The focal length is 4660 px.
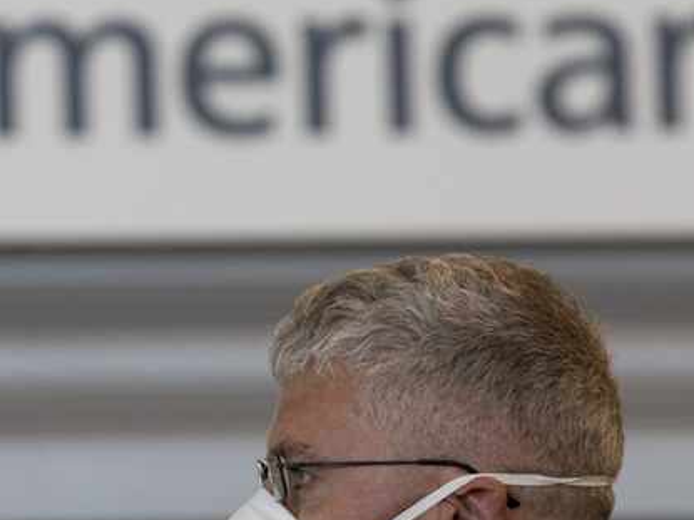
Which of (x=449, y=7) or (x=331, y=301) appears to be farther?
(x=449, y=7)

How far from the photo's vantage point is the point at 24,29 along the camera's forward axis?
26.4 ft

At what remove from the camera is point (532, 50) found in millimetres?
8131

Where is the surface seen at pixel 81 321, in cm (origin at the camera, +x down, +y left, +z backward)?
(11, 47, -822)

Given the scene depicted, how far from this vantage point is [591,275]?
8.20 m

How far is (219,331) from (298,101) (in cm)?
45

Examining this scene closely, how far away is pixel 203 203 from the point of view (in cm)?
806

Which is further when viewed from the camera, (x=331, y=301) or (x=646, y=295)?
(x=646, y=295)

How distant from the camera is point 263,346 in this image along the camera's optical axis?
829 centimetres

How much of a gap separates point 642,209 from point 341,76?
574 millimetres

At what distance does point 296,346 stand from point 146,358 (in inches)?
168

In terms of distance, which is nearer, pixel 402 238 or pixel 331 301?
pixel 331 301

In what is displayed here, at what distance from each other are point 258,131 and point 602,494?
4.19 meters

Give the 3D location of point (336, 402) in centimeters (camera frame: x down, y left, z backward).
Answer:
(12, 1, -392)

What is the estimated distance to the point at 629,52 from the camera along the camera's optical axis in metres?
8.17

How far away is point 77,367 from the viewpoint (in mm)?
8208

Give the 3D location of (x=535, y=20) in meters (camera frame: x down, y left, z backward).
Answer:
(-0.42, -0.33, -8.15)

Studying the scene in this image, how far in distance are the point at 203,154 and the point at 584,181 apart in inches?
26.2

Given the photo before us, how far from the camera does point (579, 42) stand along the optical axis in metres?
8.16

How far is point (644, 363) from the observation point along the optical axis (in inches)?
326

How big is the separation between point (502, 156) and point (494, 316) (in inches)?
169
